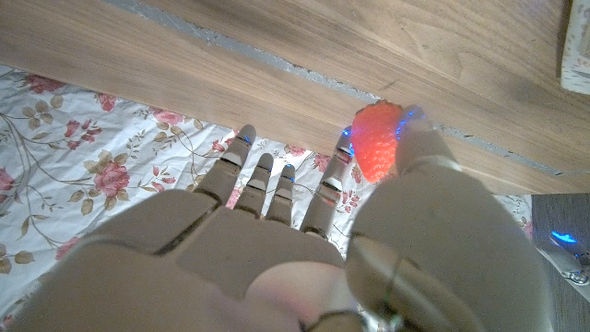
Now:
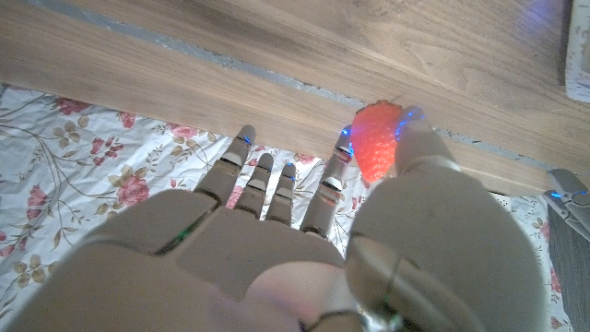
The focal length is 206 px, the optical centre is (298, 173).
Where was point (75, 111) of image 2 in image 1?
[47, 89]
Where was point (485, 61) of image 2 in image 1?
[482, 45]
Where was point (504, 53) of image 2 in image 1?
[502, 36]
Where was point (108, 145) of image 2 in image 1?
[84, 128]
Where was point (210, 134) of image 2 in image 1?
[197, 121]
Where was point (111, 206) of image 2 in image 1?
[87, 193]
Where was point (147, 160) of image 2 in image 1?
[128, 146]
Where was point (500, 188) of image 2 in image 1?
[488, 186]
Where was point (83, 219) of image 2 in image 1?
[55, 206]
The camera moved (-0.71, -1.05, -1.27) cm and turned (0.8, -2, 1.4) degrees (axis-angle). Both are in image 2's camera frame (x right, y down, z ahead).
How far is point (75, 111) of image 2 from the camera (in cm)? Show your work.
In image 1: (47, 89)
Lens distortion: small, but non-square pixels can throw off triangulation
Estimated depth ≈ 40.6 cm
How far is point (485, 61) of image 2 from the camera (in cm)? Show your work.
In image 1: (482, 45)
Lens distortion: small, but non-square pixels can throw off triangulation
Estimated depth ≈ 19.0 cm
